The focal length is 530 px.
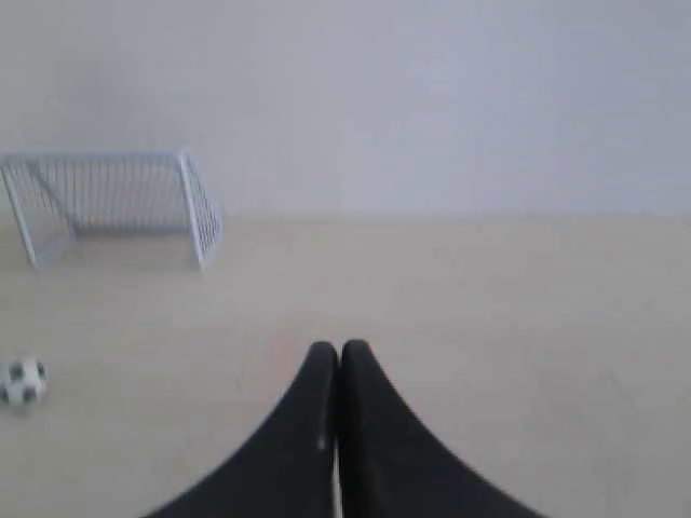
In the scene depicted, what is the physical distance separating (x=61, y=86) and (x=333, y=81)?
0.32 metres

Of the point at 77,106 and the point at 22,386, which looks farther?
the point at 77,106

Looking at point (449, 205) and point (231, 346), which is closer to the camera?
point (231, 346)

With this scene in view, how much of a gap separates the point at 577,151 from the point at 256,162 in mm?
393

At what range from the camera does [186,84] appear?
2.068 ft

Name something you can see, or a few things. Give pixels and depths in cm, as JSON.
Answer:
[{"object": "goal", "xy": [113, 206], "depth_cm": 68.5}, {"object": "ball", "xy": [22, 382], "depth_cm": 42.8}]

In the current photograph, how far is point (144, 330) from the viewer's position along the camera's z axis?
19.78 inches

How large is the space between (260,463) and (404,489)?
0.02m

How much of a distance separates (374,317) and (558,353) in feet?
0.54

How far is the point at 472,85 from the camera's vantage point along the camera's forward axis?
61.4 centimetres

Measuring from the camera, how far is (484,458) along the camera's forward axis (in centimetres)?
36.0

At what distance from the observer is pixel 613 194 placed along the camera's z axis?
2.199 feet

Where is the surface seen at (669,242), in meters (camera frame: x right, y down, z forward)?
(0.382, 0.005, 0.629)

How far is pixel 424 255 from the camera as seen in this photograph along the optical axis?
0.62m

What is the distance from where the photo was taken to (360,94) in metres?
0.63

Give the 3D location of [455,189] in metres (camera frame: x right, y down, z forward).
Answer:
(0.141, -0.062, 0.678)

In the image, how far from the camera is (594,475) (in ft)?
1.13

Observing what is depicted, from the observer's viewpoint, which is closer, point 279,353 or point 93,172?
point 279,353
